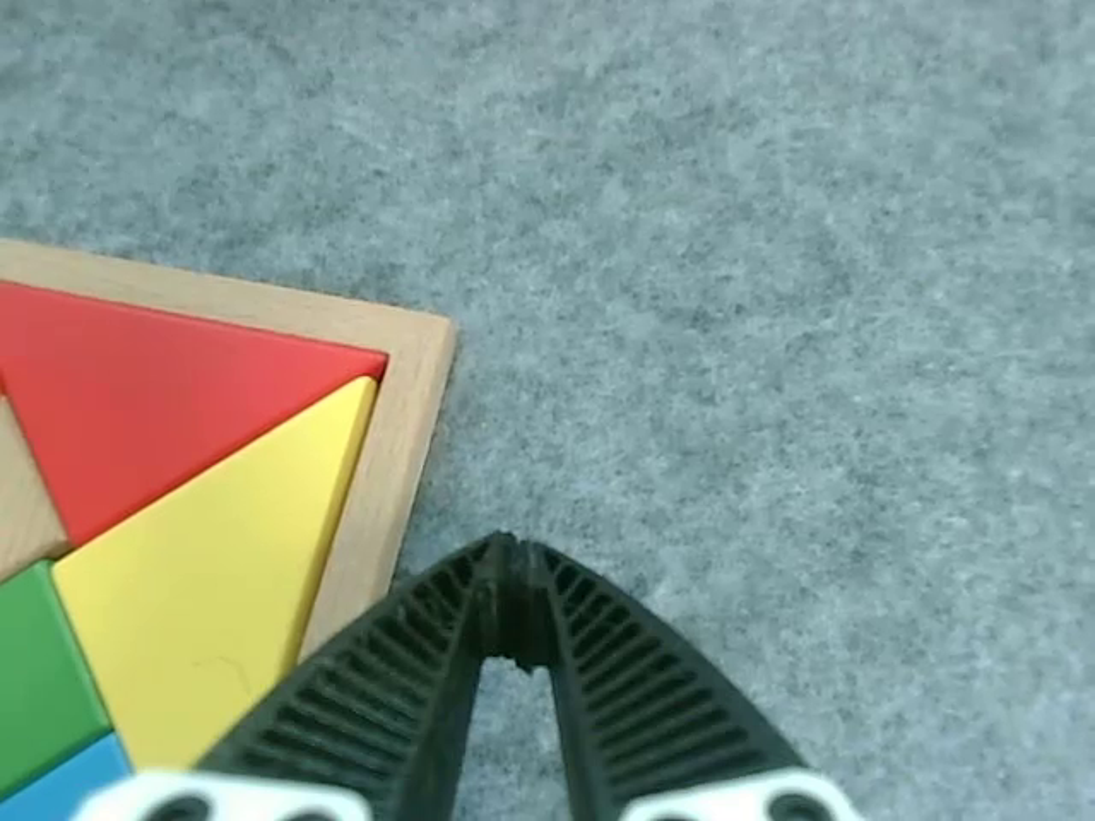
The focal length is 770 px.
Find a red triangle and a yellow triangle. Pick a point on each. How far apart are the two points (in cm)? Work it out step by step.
Red triangle: pixel (130, 397), depth ≈ 15.1 cm
Yellow triangle: pixel (189, 599), depth ≈ 13.9 cm
Difference in the image plane ≈ 4.0 cm
Depth difference = 15.1 − 13.9 = 1.2 cm
Straight-line distance = √(difference in the image plane² + depth difference²) = √(4.0² + 1.2²) = 4.2 cm
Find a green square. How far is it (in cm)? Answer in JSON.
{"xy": [52, 708], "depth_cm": 13.6}
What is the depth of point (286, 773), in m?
0.079
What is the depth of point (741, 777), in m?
0.079
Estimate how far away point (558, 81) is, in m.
0.174
